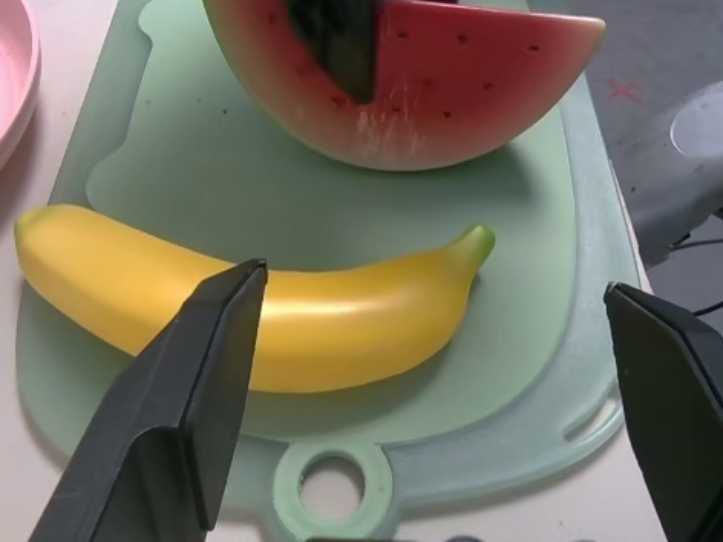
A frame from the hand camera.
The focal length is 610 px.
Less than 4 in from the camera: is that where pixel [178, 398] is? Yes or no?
yes
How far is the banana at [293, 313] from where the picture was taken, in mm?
171 mm.
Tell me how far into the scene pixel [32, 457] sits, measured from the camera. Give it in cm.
Close to 18.5 cm.
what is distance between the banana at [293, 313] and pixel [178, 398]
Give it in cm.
I get 8.8 cm.
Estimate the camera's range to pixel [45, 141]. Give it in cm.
24.9 cm.
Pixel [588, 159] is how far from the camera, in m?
Depth: 0.241 m.
